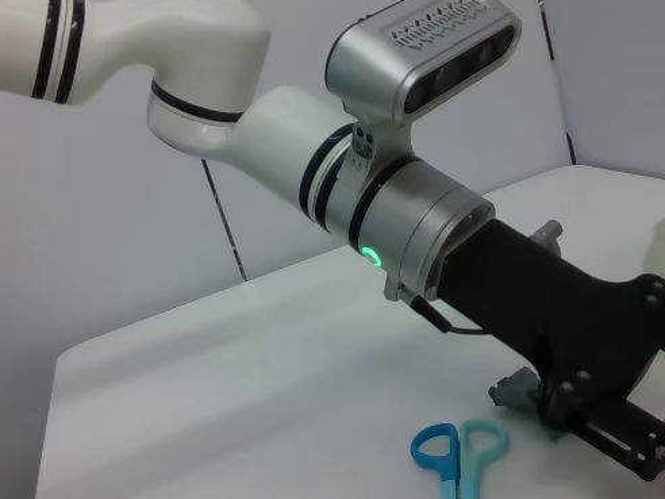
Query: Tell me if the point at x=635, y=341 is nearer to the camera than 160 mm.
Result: no
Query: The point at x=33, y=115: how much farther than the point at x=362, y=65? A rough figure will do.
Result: 462 mm behind.
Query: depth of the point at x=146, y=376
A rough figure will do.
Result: It's roughly 692 mm from the lens.
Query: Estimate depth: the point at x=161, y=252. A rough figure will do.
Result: It's 860 mm away.
